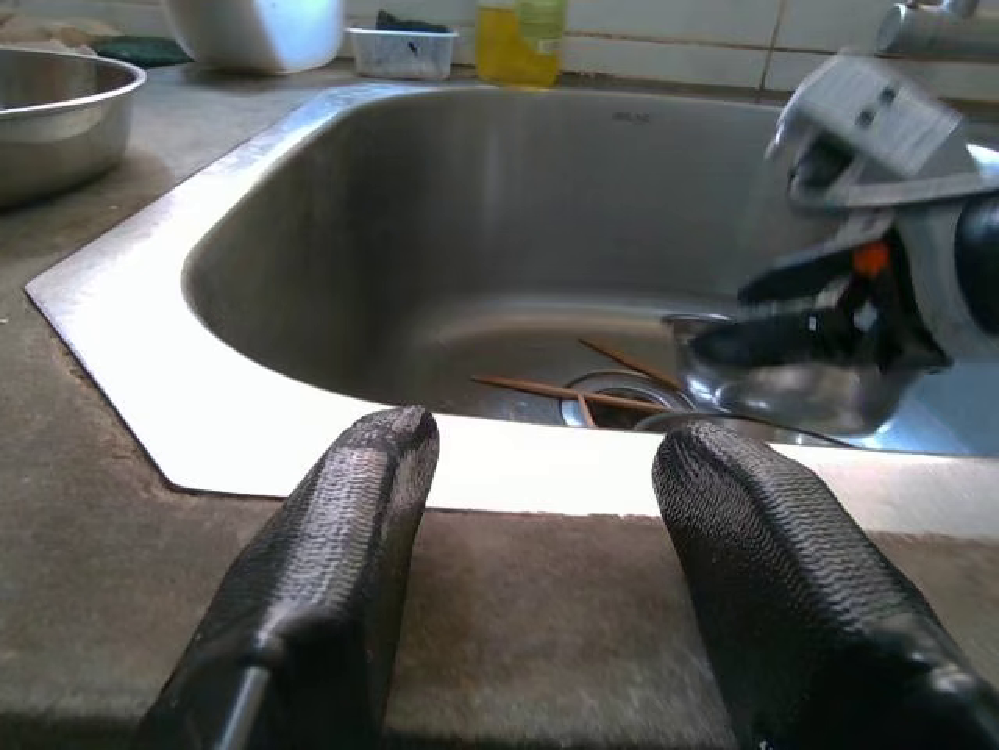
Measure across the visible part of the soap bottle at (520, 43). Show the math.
Physical span ≈ 6.5 cm
Endpoints: (476, 43), (561, 43)
Span in the image = 561 - 476 = 85 px
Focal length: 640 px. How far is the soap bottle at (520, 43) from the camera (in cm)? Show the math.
Distance from the camera = focal length * physical span / span in the image = 640 * 6.5 / 85 = 48.9 cm
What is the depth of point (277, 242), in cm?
27.6
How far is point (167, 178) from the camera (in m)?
0.26
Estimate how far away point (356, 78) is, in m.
0.47
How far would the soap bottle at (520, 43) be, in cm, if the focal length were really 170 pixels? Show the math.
Distance from the camera = focal length * physical span / span in the image = 170 * 6.5 / 85 = 13.0 cm
